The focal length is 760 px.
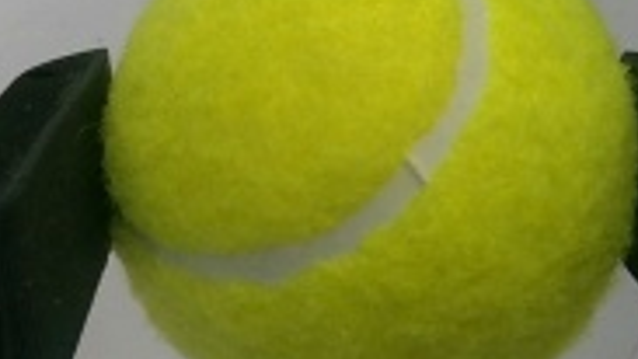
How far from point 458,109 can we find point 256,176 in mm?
18

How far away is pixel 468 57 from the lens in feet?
0.207

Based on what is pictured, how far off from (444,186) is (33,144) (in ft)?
0.136

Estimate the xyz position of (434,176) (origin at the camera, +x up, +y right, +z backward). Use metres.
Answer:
(0.000, 0.009, -0.062)

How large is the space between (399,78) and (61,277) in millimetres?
44

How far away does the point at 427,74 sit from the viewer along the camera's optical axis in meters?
0.062

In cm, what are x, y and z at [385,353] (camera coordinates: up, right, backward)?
(-1.5, 0.6, -6.7)

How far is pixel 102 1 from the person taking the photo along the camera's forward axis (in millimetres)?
265

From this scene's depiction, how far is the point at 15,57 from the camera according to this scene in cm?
24.7

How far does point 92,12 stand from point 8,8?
0.092 ft

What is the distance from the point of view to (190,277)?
0.070 metres

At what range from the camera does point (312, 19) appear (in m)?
0.063

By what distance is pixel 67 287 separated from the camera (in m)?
0.084

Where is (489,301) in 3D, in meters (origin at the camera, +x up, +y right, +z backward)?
(-0.011, 0.015, -0.066)

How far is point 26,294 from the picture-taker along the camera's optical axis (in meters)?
0.073

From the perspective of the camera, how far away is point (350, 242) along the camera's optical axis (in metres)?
0.063
